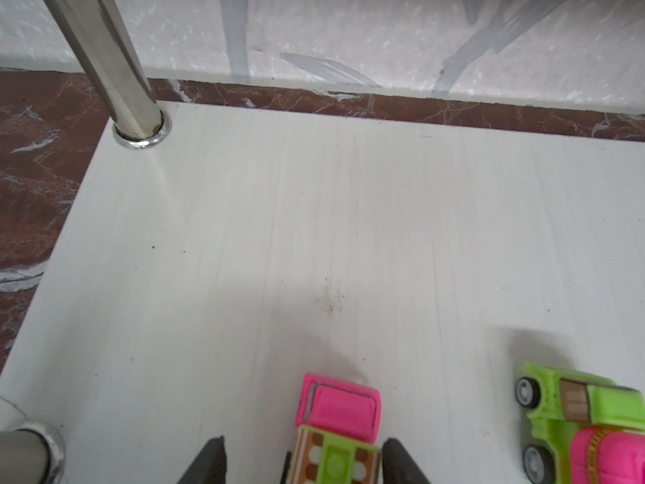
To switch this shot from landscape to portrait, suppose you rotate it a quarter turn to the left, counterclockwise. Would the pink-and-green car located at column 589, row 456 then sit above or below the pink truck located at column 330, row 466?
Options: below | above
=> above
If the pink truck located at column 330, row 466 and the pink-and-green car located at column 589, row 456 swapped places, which one would move leftward in the picture, the pink truck located at column 330, row 466 or the pink-and-green car located at column 589, row 456?
Options: the pink truck | the pink-and-green car
=> the pink-and-green car
